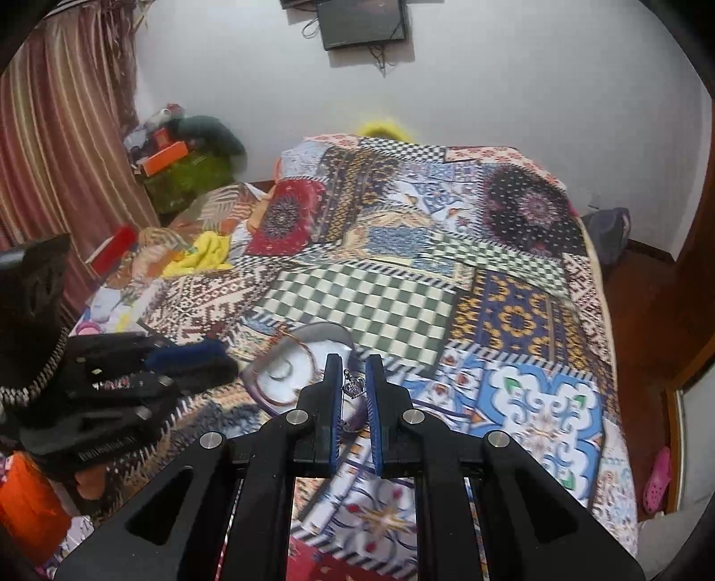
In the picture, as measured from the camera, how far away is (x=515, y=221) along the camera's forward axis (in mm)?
489

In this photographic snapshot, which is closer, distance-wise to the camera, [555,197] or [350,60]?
[555,197]

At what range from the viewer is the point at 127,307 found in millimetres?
612

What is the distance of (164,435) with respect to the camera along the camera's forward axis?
20.6 cm

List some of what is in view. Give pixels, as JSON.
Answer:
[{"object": "small silver ring", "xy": [352, 386]}, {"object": "dark screen", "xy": [364, 22]}]

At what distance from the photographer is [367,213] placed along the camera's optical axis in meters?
0.54

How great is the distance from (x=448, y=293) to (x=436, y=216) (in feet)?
0.96

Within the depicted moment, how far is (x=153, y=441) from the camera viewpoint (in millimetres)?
94

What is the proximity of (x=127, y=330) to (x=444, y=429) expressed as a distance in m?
0.47

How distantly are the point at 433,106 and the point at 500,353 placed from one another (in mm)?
1295

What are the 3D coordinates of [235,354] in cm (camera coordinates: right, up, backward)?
(-12.2, -6.3, -27.4)

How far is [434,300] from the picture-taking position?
0.921ft

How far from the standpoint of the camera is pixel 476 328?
0.830ft

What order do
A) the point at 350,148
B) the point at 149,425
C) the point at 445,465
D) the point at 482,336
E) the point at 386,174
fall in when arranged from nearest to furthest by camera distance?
the point at 445,465 → the point at 149,425 → the point at 482,336 → the point at 386,174 → the point at 350,148

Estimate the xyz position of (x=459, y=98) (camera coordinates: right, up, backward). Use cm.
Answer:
(51.9, 92.8, -97.3)

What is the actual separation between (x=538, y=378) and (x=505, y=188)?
0.50m

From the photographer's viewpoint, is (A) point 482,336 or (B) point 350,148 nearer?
(A) point 482,336

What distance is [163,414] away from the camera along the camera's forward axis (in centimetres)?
10.6
